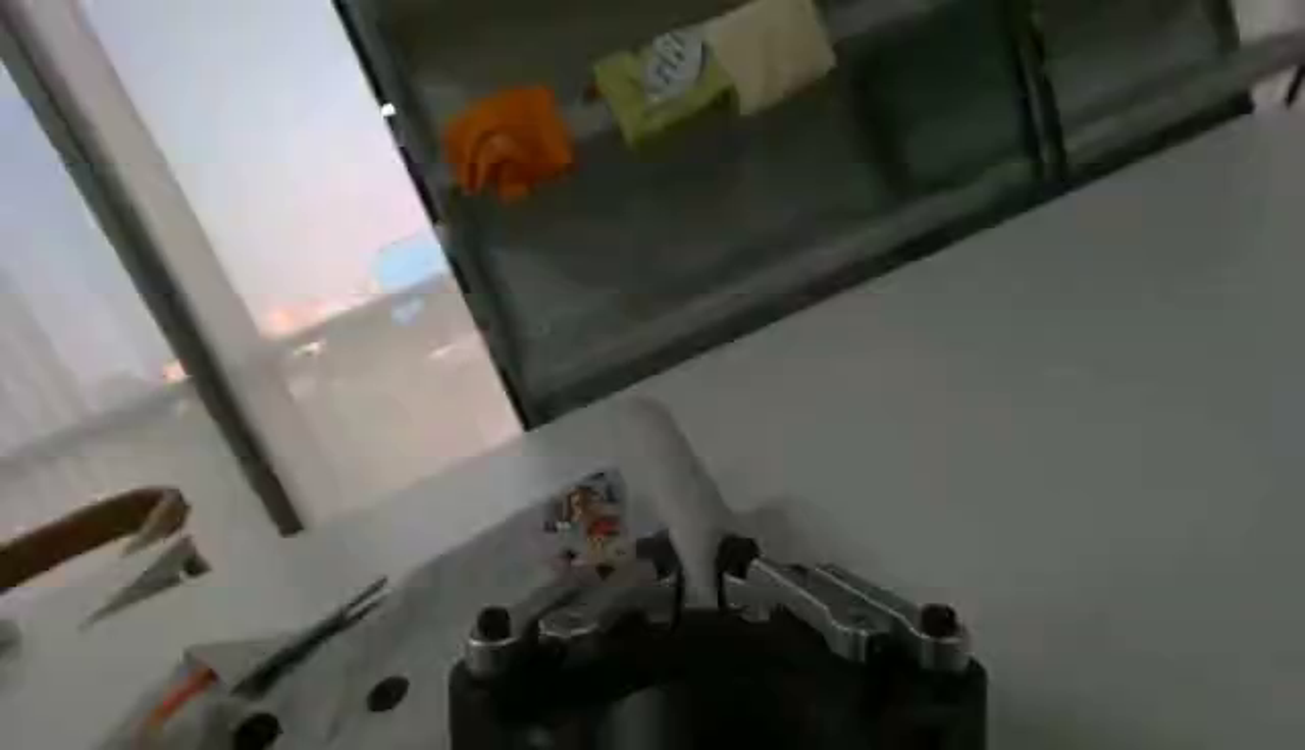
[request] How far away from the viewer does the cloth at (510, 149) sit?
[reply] About 101.8 centimeters.
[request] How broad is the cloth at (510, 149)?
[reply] It's about 18.2 centimeters across.
